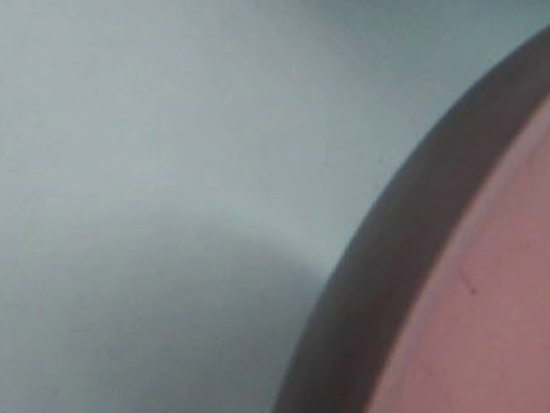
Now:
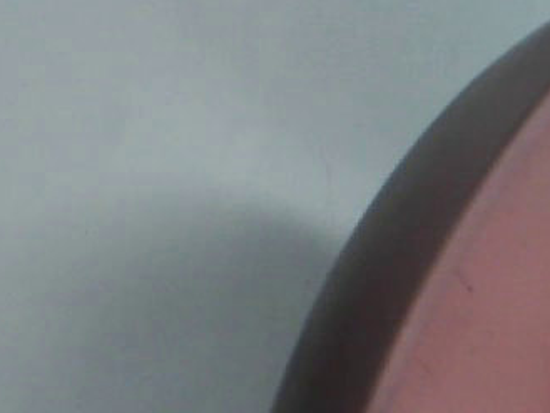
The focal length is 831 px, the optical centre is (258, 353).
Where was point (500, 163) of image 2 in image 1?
moved
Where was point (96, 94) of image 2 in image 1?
out of view
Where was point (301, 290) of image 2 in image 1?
out of view
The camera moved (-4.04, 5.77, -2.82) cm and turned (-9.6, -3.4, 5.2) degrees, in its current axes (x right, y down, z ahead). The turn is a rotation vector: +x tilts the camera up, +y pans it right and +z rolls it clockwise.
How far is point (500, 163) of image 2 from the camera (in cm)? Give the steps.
Match in image 1: it moved, so can't triangulate
Depth by eye ≈ 9.5 cm
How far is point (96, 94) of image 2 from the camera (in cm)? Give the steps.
Match in image 1: out of view, so can't triangulate
Depth by eye ≈ 25.1 cm
